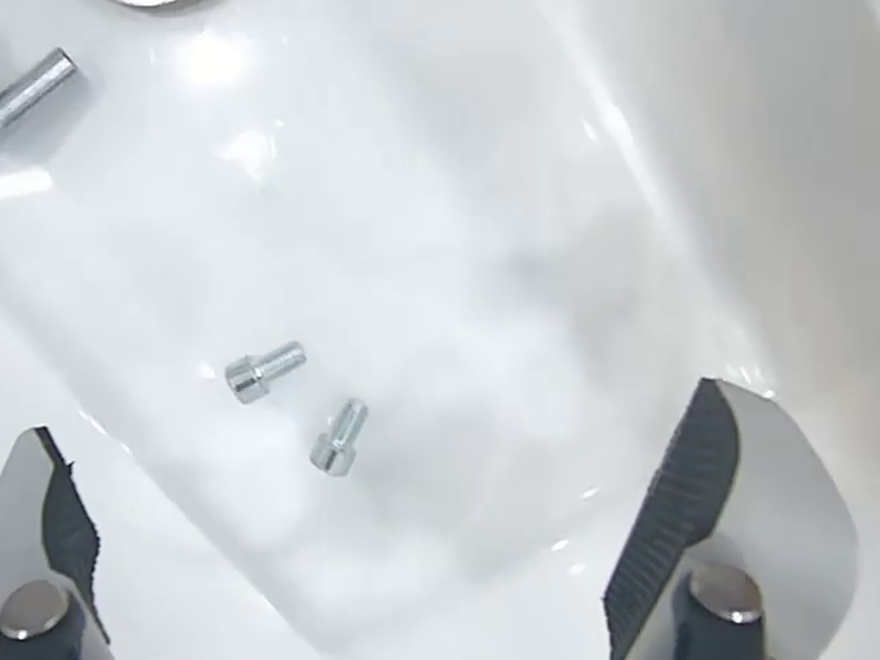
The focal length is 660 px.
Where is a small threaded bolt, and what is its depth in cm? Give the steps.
Pixel: (246, 377)
Opposite edges: (231, 388), (304, 351)
Apparent span = √((304 - 231)² + (388 - 351)²) = 82 px
Physical span ≈ 2.5 cm
Distance from the camera = focal length × physical span / apparent span = 660 × 2.5 / 82 = 20.1 cm
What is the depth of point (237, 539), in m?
0.221
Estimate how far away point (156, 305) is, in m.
0.194
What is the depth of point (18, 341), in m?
0.199
